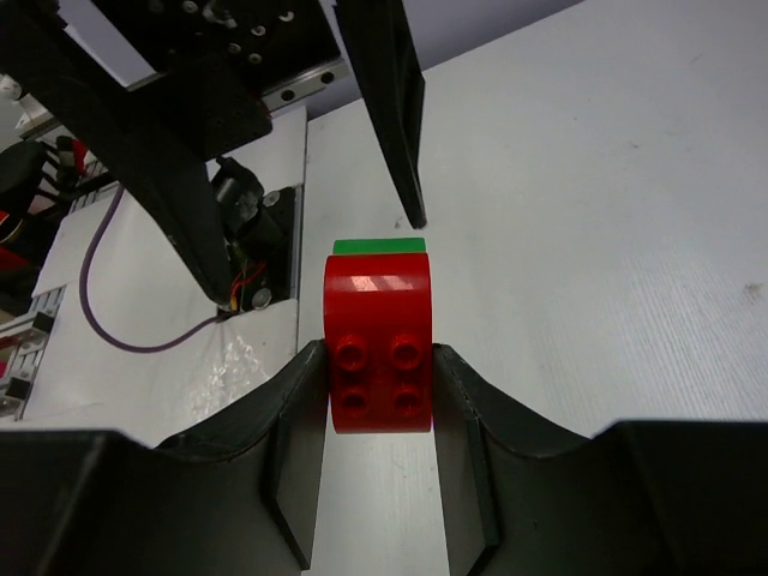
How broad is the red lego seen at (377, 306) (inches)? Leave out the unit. 1.2
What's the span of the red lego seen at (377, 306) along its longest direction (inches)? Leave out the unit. 2.2
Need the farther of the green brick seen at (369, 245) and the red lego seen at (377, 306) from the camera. green brick
